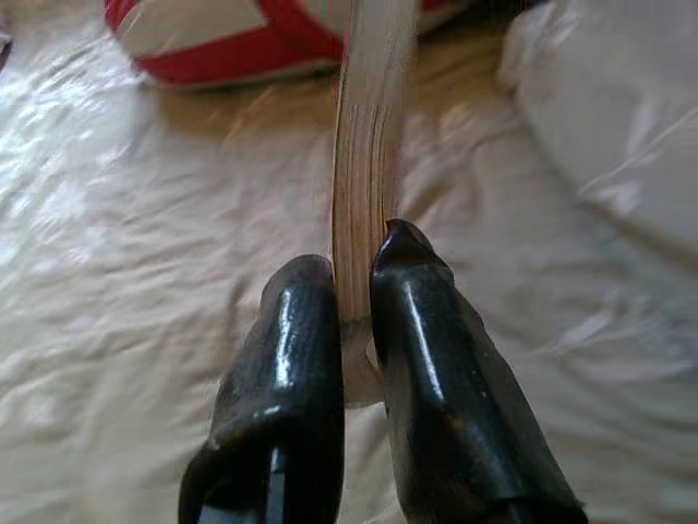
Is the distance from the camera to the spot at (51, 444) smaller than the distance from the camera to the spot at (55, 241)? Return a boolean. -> True
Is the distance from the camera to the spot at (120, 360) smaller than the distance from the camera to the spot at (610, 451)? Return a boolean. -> False
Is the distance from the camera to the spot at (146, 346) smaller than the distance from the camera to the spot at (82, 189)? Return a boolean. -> True
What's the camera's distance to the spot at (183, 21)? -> ~0.600 meters
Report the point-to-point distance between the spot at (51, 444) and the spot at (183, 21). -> ~0.538 meters
